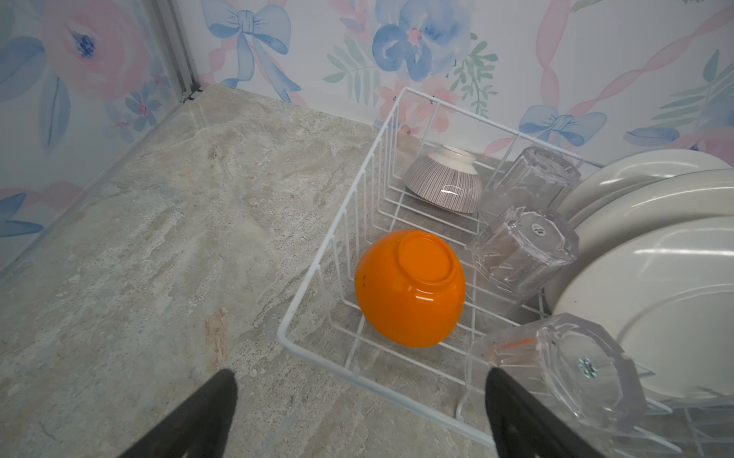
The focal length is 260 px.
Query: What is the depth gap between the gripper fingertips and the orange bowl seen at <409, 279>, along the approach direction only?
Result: about 88 mm
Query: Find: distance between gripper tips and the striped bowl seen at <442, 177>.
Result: about 290 mm
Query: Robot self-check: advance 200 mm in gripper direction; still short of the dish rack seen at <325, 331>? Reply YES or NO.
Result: NO
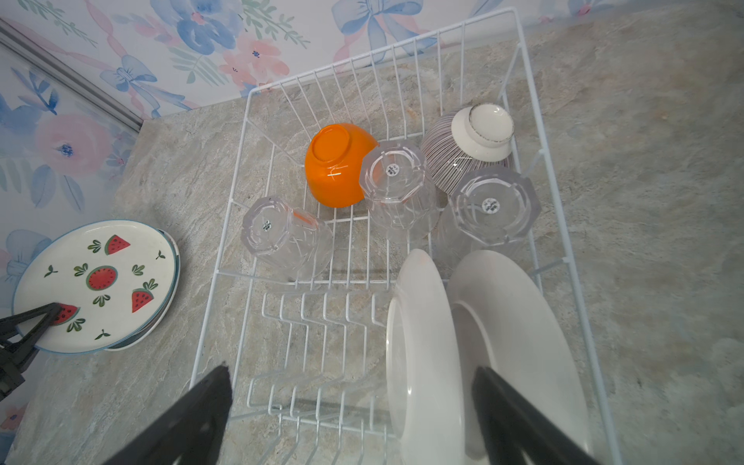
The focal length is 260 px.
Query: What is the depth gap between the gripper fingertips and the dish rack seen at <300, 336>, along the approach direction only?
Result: about 195 mm
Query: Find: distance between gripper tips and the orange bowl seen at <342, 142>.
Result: about 283 mm
